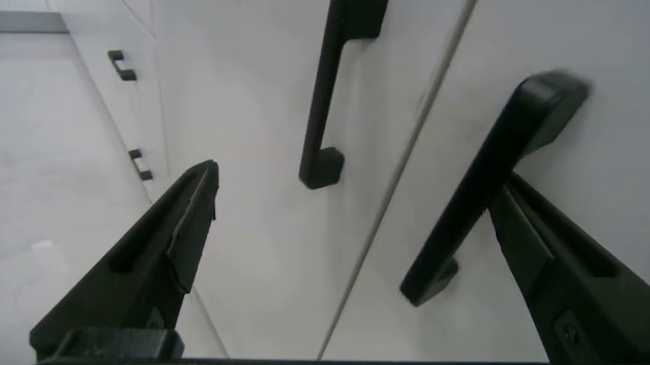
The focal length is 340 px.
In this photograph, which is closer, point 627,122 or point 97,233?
point 627,122

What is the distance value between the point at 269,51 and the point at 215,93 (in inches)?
4.11

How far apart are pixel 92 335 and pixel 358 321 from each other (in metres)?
0.198

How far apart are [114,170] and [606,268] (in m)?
1.144

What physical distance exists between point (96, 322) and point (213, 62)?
257mm

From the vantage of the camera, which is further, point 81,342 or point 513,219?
point 513,219

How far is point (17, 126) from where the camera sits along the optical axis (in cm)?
105.3

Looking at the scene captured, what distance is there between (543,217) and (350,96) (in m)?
0.107

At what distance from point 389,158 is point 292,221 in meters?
0.118

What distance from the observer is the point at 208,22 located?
268 mm

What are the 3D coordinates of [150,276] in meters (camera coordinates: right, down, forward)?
(-0.041, 0.022, 0.078)

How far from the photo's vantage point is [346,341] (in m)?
0.256

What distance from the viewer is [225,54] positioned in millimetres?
262

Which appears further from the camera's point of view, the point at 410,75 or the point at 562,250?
the point at 410,75

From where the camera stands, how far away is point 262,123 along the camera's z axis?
24.8cm

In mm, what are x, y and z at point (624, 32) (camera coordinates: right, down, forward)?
(78, -39, 87)

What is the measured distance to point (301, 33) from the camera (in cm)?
18.4

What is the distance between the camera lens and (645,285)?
0.240ft

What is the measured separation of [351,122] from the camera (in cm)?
17.8

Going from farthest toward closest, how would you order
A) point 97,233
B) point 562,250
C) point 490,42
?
point 97,233 → point 490,42 → point 562,250

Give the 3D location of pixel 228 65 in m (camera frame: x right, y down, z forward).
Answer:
(-0.076, -0.092, 0.264)

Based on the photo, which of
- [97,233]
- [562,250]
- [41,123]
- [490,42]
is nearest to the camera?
[562,250]

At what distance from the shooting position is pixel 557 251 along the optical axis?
0.083 metres
